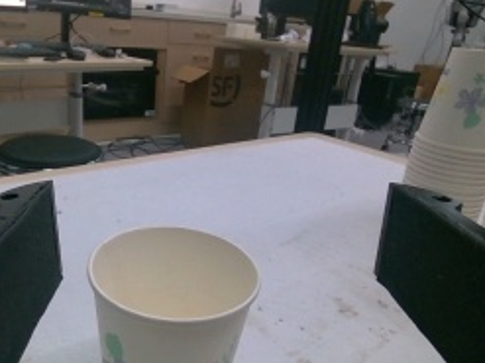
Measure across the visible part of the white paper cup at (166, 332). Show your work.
True span ~ 5.5 cm
Edges: (101, 332), (240, 332)
Apparent span = 240 - 101 = 139 px
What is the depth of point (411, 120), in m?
3.486
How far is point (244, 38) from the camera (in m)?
2.342
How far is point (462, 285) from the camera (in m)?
0.076
